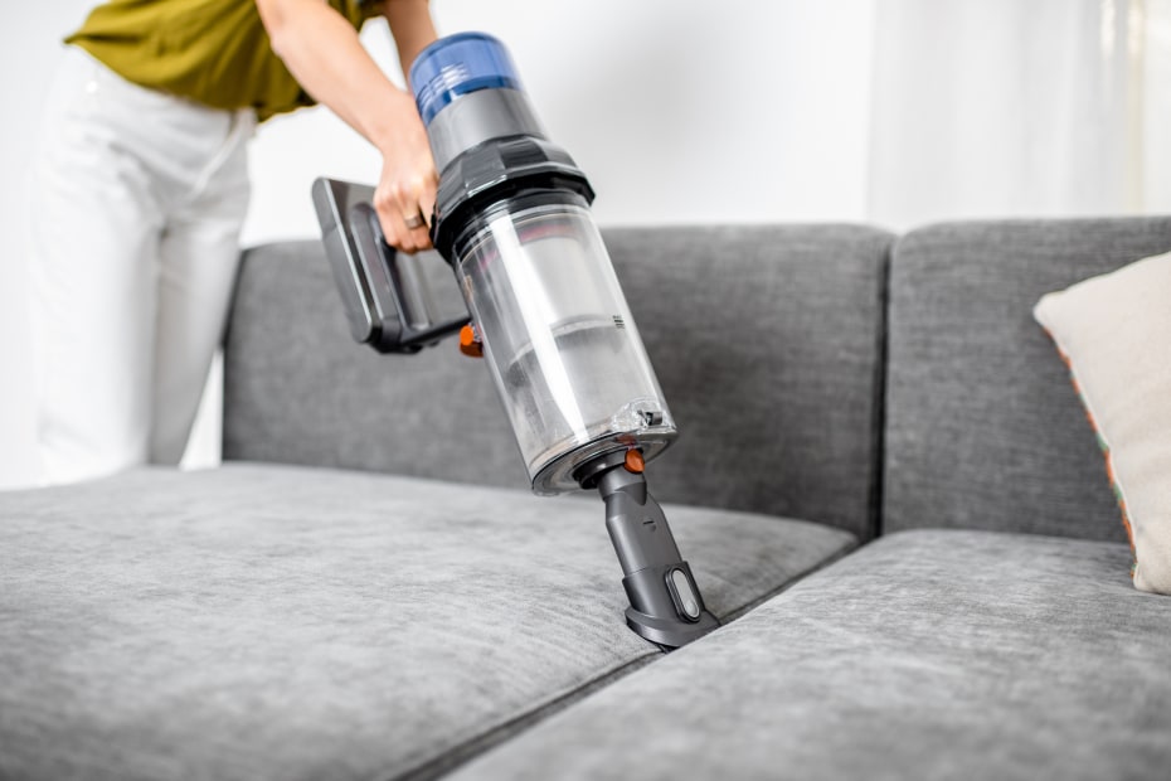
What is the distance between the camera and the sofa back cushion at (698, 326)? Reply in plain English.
That's 1.86 metres.
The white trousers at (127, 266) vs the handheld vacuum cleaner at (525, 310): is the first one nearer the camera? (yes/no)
no
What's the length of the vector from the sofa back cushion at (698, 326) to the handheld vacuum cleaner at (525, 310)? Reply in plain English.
Estimated: 0.55 metres.
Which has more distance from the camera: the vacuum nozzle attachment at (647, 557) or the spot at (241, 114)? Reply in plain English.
It would be the spot at (241, 114).
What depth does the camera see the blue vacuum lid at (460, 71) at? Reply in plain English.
Looks like 1.40 metres.
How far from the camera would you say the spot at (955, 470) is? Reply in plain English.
1.71 metres or so.
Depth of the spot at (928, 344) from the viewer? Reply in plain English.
Somewhere near 1.72 metres.
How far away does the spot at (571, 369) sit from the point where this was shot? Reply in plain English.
Roughly 1.31 metres from the viewpoint.
